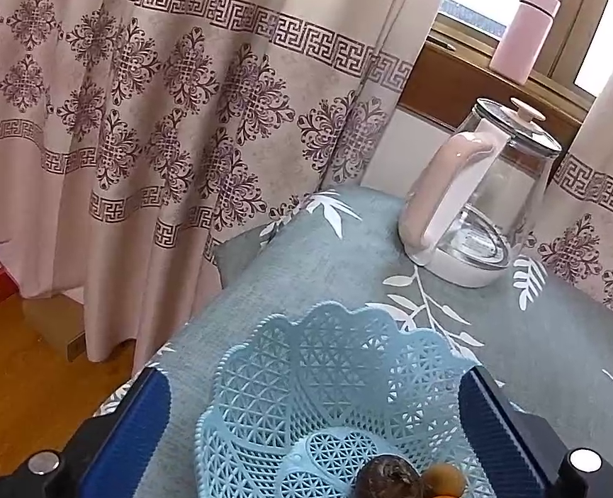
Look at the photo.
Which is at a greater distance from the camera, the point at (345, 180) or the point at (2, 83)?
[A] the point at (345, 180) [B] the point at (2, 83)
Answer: B
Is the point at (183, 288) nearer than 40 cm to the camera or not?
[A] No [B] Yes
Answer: A
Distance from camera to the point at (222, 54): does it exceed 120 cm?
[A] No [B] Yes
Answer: A
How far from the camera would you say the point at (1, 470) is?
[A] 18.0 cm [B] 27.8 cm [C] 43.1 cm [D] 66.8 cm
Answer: D
